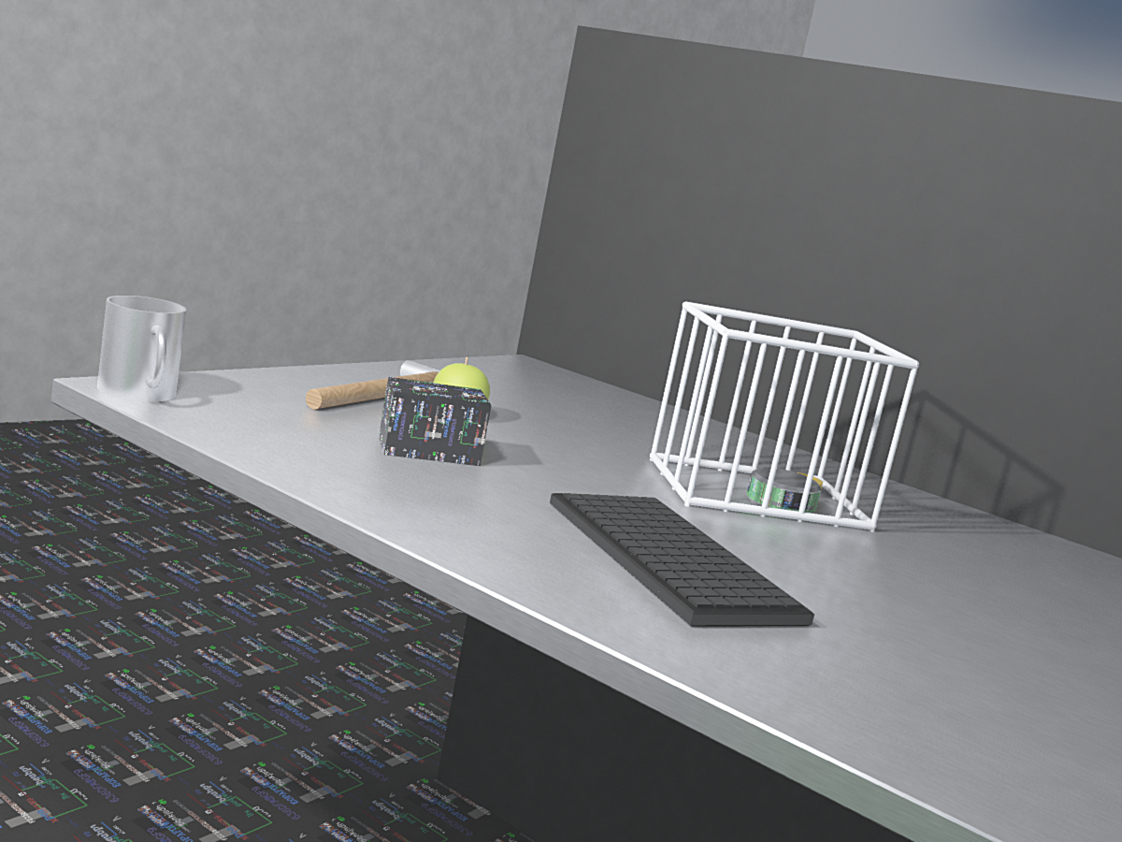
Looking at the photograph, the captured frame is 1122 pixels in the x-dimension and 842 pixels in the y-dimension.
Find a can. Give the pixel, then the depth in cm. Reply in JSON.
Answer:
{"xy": [783, 489], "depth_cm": 144.4}

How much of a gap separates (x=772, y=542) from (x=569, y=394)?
0.600 meters

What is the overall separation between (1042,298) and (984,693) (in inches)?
28.56

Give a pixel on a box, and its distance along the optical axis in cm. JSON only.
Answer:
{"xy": [434, 421], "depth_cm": 137.6}

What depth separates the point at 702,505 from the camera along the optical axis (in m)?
1.410

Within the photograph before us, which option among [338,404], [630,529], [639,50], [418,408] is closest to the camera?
[630,529]

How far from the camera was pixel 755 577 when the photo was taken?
115.9cm

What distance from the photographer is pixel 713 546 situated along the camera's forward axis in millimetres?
1226

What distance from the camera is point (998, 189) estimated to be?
1.613 meters

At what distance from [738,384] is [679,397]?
110mm

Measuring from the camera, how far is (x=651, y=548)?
1.183 metres

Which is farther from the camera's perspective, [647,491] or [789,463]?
[789,463]

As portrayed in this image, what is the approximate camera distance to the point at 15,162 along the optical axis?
3613 mm

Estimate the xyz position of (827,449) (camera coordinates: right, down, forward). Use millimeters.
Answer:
(348, 37, 1611)

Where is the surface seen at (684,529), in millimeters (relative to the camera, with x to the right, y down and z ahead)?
(127, 112, 1264)

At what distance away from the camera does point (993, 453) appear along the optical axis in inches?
64.65

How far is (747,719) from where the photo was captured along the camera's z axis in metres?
0.905

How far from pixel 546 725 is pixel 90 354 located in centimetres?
246.6

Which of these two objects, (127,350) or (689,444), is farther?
(689,444)
